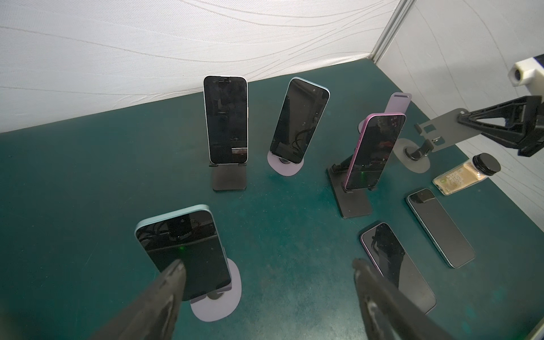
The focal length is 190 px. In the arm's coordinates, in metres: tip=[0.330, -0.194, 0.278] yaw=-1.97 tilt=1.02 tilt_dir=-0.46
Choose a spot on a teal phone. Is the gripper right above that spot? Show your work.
Teal phone: pixel (182, 250)
Going straight down, the gripper lands at: (249, 284)
Gap right in the picture ≈ -0.079 m
Gap up in the picture ≈ 0.027 m
Picture right, in the arm's axes = (cos(yaw), sin(yaw)) = (cos(-1.97), sin(-1.97)) = (-0.389, -0.921)
Picture up, in the arm's axes = (-sin(yaw), cos(yaw)) = (0.921, -0.389)
Move = gap right * picture right + gap up * picture up = -0.079 * (-0.389, -0.921) + 0.027 * (0.921, -0.389) = (0.056, 0.062) m
New position = tip + move = (0.330, -0.194) + (0.056, 0.062) = (0.386, -0.132) m
Length of the move = sqrt(0.056^2 + 0.062^2) = 0.084 m
Lined up (within 0.02 m)? 0.084 >= 0.02, so no
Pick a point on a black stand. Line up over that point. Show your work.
Black stand: pixel (230, 179)
Going straight down, the gripper lands at: (249, 284)
Gap right in the picture ≈ -0.050 m
Gap up in the picture ≈ 0.181 m
Picture right, in the arm's axes = (cos(yaw), sin(yaw)) = (cos(-1.97), sin(-1.97)) = (-0.389, -0.921)
Picture up, in the arm's axes = (-sin(yaw), cos(yaw)) = (0.921, -0.389)
Move = gap right * picture right + gap up * picture up = -0.050 * (-0.389, -0.921) + 0.181 * (0.921, -0.389) = (0.186, -0.024) m
New position = tip + move = (0.330, -0.194) + (0.186, -0.024) = (0.516, -0.218) m
Length of the move = sqrt(0.186^2 + (-0.024)^2) = 0.188 m
Lined up to begin with (within 0.02 m)? 0.188 >= 0.02, so no
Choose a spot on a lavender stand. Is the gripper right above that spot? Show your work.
Lavender stand: pixel (217, 306)
Going straight down, the gripper lands at: (249, 284)
Gap right in the picture ≈ -0.050 m
Gap up in the picture ≈ -0.028 m
Picture right, in the arm's axes = (cos(yaw), sin(yaw)) = (cos(-1.97), sin(-1.97)) = (-0.389, -0.921)
Picture up, in the arm's axes = (-sin(yaw), cos(yaw)) = (0.921, -0.389)
Move = gap right * picture right + gap up * picture up = -0.050 * (-0.389, -0.921) + (-0.028) * (0.921, -0.389) = (-0.006, 0.057) m
New position = tip + move = (0.330, -0.194) + (-0.006, 0.057) = (0.324, -0.137) m
Length of the move = sqrt((-0.006)^2 + 0.057^2) = 0.057 m
Lined up (within 0.02 m)? 0.057 >= 0.02, so no
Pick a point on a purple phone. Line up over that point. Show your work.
Purple phone: pixel (374, 150)
Going straight down, the gripper lands at: (249, 284)
Gap right in the picture ≈ 0.205 m
Gap up in the picture ≈ 0.185 m
Picture right, in the arm's axes = (cos(yaw), sin(yaw)) = (cos(-1.97), sin(-1.97)) = (-0.389, -0.921)
Picture up, in the arm's axes = (-sin(yaw), cos(yaw)) = (0.921, -0.389)
Move = gap right * picture right + gap up * picture up = 0.205 * (-0.389, -0.921) + 0.185 * (0.921, -0.389) = (0.091, -0.261) m
New position = tip + move = (0.330, -0.194) + (0.091, -0.261) = (0.421, -0.455) m
Length of the move = sqrt(0.091^2 + (-0.261)^2) = 0.276 m
Lined up to begin with (within 0.02 m)? 0.276 >= 0.02, so no
